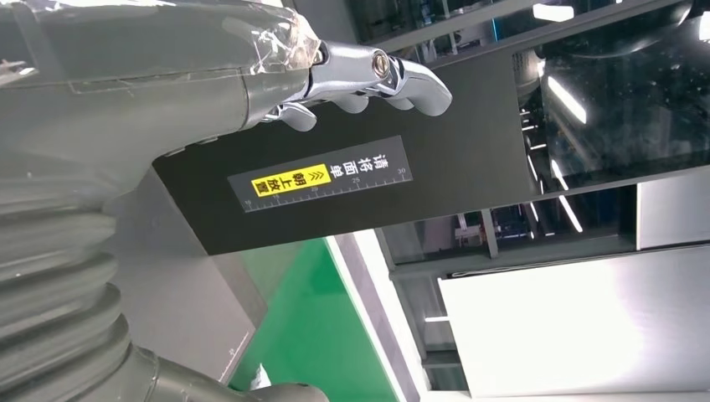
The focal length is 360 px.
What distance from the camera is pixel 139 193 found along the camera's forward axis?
396mm
